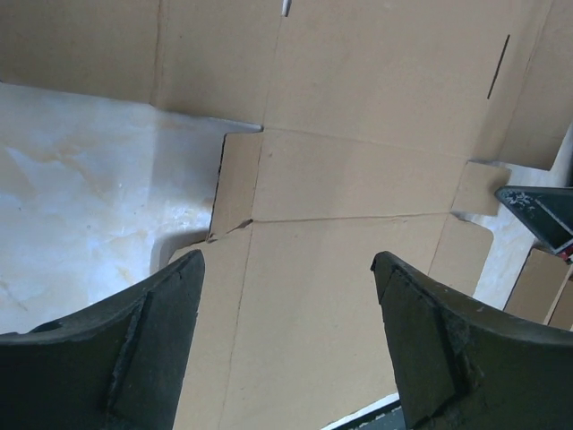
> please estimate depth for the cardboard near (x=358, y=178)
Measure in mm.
Around 275 millimeters.
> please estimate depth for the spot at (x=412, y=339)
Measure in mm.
Around 105 millimeters.
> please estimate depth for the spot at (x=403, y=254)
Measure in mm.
Around 355 millimeters.
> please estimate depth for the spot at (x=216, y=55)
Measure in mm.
Around 178 millimeters.
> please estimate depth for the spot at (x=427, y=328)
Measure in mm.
Around 93 millimeters.
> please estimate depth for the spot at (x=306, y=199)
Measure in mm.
Around 249 millimeters.
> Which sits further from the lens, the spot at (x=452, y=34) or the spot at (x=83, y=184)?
The spot at (x=452, y=34).
